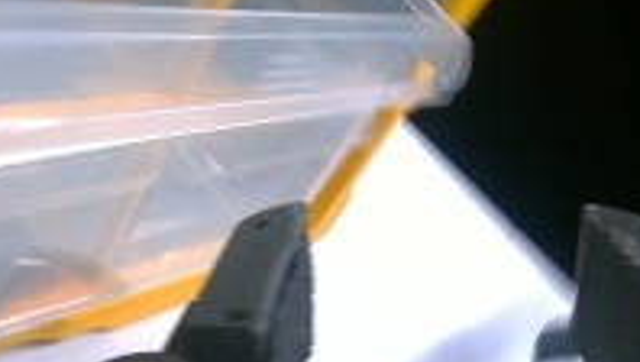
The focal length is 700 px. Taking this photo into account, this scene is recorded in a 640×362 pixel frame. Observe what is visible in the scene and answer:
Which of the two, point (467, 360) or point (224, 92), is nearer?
point (224, 92)

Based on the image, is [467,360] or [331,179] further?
[467,360]

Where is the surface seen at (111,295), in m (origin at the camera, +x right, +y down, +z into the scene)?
(-0.081, 0.046, 0.282)

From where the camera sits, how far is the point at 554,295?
1.509 ft

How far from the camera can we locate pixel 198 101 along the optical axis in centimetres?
22.9

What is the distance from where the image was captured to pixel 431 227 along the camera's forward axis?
17.78 inches

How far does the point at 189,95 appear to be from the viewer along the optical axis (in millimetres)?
225

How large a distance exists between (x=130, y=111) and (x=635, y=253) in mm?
158

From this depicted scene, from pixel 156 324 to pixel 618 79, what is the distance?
2.249 feet

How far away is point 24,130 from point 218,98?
6.6 centimetres

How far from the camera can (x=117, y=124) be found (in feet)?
0.670

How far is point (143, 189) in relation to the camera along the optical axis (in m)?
0.249

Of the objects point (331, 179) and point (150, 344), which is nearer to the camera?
point (150, 344)

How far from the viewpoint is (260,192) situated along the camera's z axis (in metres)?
0.308

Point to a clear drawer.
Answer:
[69,134]

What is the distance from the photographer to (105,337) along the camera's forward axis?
29.3 cm

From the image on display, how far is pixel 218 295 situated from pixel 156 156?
6.78 inches

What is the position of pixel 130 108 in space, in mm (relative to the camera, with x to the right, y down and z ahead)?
(-54, -21, 209)
